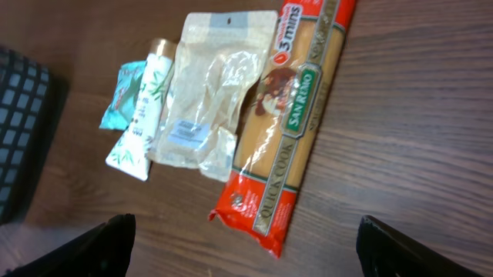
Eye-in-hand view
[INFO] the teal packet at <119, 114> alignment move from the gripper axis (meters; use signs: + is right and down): (-0.20, 0.06)
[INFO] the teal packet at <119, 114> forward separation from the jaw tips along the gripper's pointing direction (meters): 0.30
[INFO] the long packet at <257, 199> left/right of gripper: right
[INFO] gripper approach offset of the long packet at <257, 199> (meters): 0.13
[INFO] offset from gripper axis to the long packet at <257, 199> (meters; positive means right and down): (0.01, 0.09)
